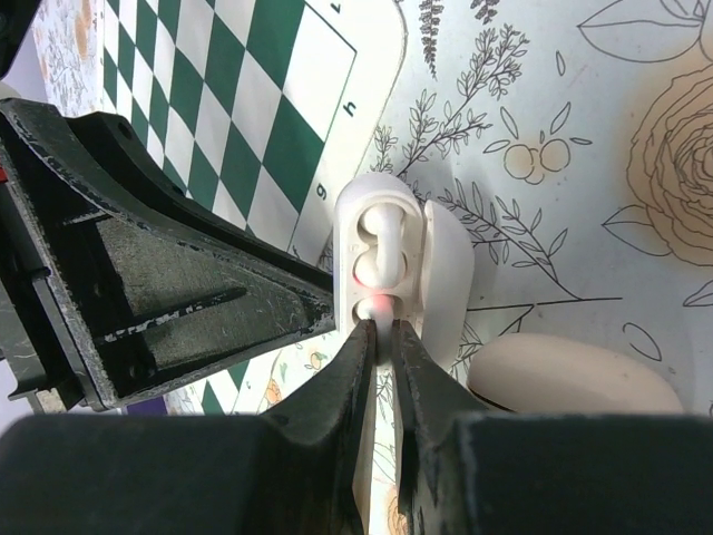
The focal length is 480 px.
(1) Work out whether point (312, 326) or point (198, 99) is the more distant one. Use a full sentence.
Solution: Of the two, point (312, 326) and point (198, 99), the farther is point (198, 99).
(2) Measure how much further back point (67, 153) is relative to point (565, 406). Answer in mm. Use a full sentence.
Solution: Compared with point (565, 406), point (67, 153) is farther from the lens by 50 mm.
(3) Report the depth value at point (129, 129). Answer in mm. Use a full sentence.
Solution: Point (129, 129) has a depth from the camera of 207 mm.
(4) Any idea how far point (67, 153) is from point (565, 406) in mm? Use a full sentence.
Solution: Measured in 3D, the distance from point (67, 153) to point (565, 406) is 158 mm.
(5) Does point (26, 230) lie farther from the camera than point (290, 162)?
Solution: no
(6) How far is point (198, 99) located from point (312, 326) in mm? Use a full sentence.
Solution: Taking depth into account, point (198, 99) and point (312, 326) are 173 mm apart.
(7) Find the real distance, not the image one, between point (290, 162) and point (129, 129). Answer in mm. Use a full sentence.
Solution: Between point (290, 162) and point (129, 129), the distance is 67 mm.
